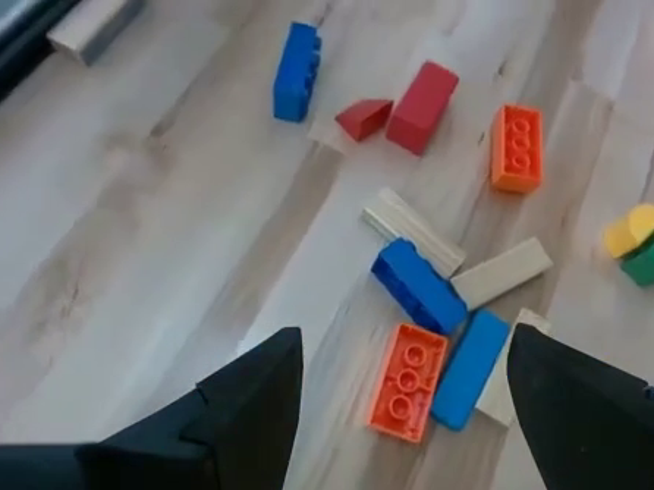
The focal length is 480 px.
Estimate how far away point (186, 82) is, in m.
0.353
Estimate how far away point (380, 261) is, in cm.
30.1
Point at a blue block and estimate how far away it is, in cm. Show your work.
Location: (464, 379)
Edges: (443, 424), (493, 316)
Apparent span = √((493 - 443)² + (424 - 316)²) = 119 px
Real span ≈ 7.6 cm
Depth = focal length · real span / apparent span = 480 · 7.6 / 119 = 30.7 cm
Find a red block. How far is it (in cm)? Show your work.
Location: (421, 107)
Edges: (402, 145), (441, 66)
Apparent span = √((441 - 402)² + (145 - 66)²) = 88 px
Real span ≈ 6.7 cm
Depth = focal length · real span / apparent span = 480 · 6.7 / 88 = 36.5 cm
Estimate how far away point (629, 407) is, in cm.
6.6
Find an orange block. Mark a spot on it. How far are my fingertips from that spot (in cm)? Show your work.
Where the fingertips would meet: pixel (403, 352), depth ≈ 11.0 cm
Orange block: pixel (415, 360), depth ≈ 29.3 cm
Forward = object depth - fingertip depth = 29.3 - 11.0 = 18.3 cm
Right of the fingertips ≈ 2.5 cm
Down from the fingertips ≈ 3.7 cm
Total distance = √(forward² + right² + down²) = √(18.3² + 2.5² + 3.7²) = 18.8 cm
